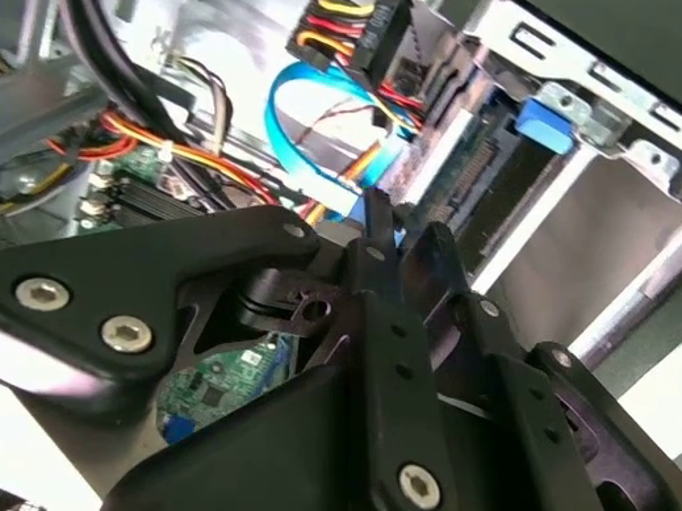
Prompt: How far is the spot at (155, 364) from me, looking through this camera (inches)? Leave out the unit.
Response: 2.7

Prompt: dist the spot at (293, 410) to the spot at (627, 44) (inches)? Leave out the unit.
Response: 4.9

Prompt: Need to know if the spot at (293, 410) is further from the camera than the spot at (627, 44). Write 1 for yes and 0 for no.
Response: 0

